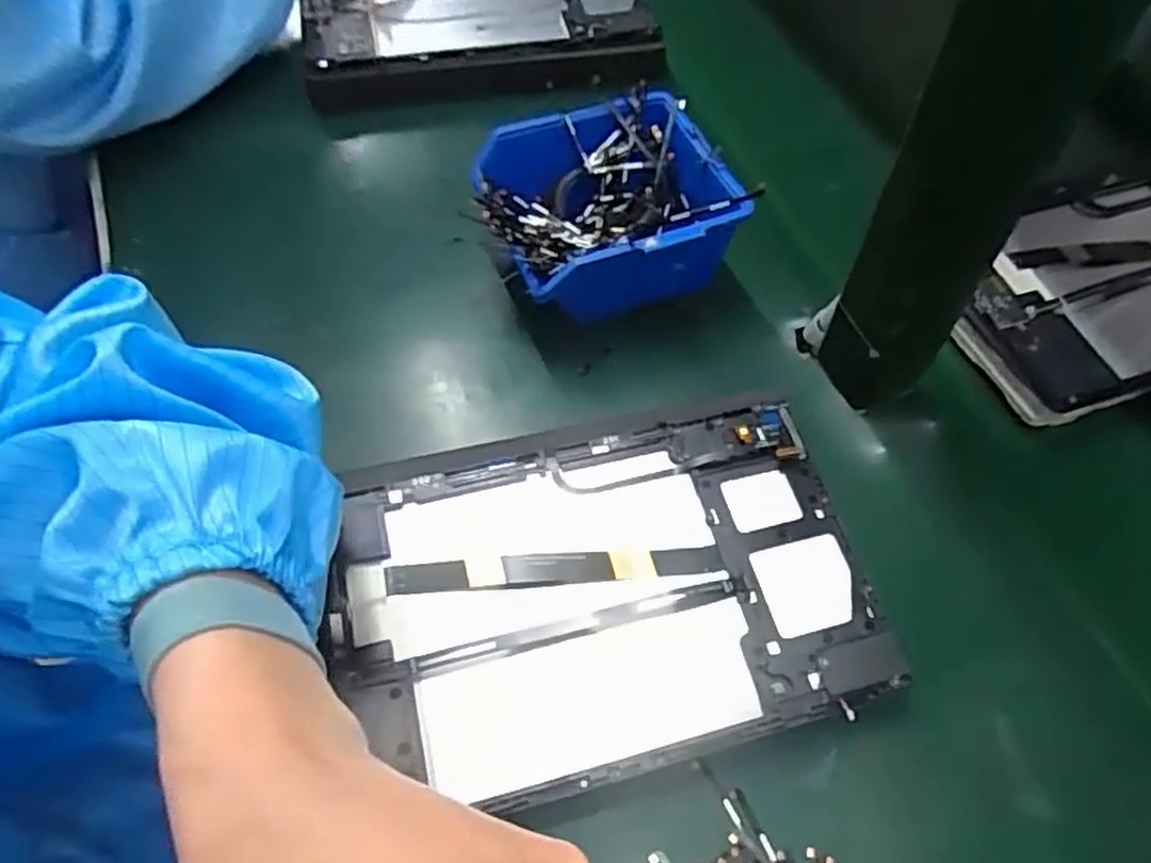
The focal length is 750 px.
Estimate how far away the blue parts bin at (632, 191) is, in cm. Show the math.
Edge pixels: (509, 274), (756, 195)
Real size ≈ 14.6 cm
Size in the image = √((756 − 509)² + (274 − 195)²) = 259 px
Depth = focal length × real size ÷ size in the image = 750 × 14.6 ÷ 259 = 42.3 cm
